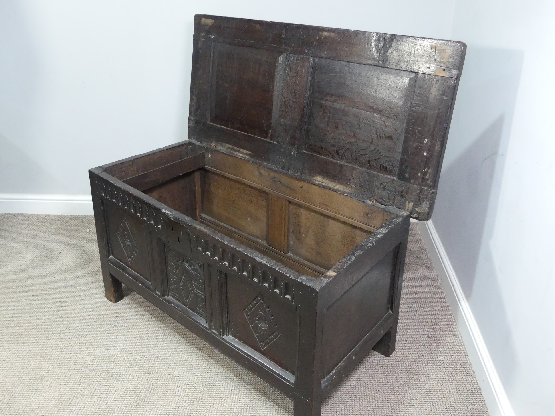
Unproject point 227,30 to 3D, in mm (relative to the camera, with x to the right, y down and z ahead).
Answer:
(-200, -709, 2021)

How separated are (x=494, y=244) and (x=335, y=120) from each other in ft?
2.29

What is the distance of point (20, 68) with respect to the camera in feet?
8.12

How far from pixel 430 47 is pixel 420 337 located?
3.61 feet

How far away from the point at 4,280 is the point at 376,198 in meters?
1.71

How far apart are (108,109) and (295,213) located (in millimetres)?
1191

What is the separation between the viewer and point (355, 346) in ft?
5.33

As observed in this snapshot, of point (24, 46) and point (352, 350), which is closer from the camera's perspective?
point (352, 350)

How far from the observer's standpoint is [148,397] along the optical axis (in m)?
1.70

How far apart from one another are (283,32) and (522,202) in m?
1.00

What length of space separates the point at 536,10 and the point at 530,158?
0.44 meters

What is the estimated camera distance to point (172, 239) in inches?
66.6

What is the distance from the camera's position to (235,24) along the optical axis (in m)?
1.99

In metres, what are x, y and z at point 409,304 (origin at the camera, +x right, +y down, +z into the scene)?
(0.57, 0.42, 2.18)

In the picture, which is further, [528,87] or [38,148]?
[38,148]

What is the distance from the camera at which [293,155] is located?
6.27ft

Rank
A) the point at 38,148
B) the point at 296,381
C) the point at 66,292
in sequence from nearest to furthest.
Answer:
the point at 296,381 → the point at 66,292 → the point at 38,148

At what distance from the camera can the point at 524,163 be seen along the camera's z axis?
5.05 ft

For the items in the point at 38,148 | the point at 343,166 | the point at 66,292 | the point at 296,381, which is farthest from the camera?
the point at 38,148

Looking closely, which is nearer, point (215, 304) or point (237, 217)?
point (215, 304)

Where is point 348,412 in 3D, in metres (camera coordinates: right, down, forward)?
(0.23, 0.67, 1.65)

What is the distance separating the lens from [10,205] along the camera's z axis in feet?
9.20

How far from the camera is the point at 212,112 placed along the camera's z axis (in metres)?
2.16
